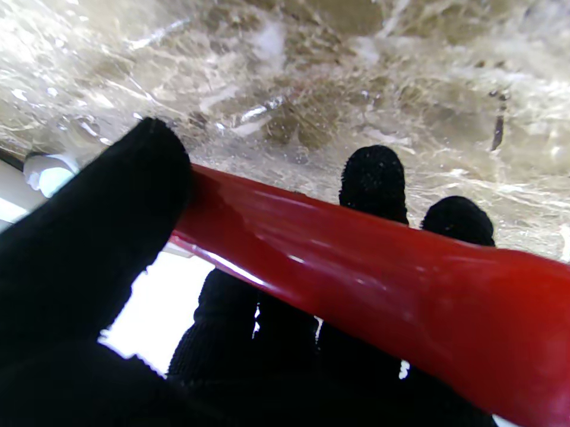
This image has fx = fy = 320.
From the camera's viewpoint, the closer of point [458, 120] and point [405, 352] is point [405, 352].
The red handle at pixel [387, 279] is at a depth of 75 millimetres.
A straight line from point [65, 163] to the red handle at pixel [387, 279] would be 254 millimetres long.
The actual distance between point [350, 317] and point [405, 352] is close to 14 millimetres.
